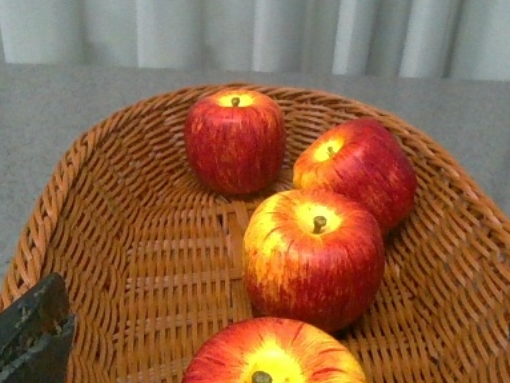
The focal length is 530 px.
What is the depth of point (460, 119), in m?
0.55
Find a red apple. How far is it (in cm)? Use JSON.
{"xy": [235, 135], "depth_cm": 34.0}
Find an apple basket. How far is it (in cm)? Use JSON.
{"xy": [143, 244], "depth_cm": 33.6}
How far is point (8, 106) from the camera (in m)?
0.55
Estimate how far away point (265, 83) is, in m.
0.64
